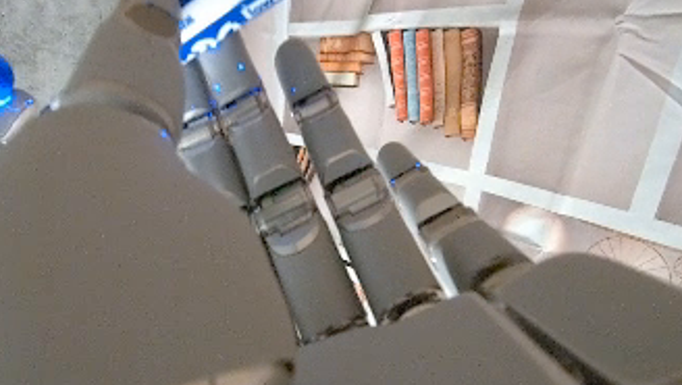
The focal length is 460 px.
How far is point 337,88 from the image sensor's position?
66.3 cm

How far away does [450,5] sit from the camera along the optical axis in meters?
0.53

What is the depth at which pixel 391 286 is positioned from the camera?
110 mm

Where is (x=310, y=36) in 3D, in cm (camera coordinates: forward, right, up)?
(69.4, -5.1, 21.0)

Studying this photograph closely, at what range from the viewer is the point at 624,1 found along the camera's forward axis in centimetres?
42.4

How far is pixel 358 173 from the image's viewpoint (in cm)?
13.3

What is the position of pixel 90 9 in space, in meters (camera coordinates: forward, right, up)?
(0.759, -0.436, 0.290)

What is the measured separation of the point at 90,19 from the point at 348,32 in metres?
0.47

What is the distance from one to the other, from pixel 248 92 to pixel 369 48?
0.50 meters

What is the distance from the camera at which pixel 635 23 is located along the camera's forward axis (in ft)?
1.38

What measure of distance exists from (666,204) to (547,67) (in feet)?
0.48

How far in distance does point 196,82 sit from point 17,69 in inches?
29.67

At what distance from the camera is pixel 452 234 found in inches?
4.90

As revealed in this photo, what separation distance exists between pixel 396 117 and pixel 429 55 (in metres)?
0.08

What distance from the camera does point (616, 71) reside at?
1.413ft

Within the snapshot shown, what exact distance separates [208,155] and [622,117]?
0.40m

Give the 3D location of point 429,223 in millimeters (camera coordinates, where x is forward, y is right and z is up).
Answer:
(131, 23, -8)

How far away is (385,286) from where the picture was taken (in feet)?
0.36
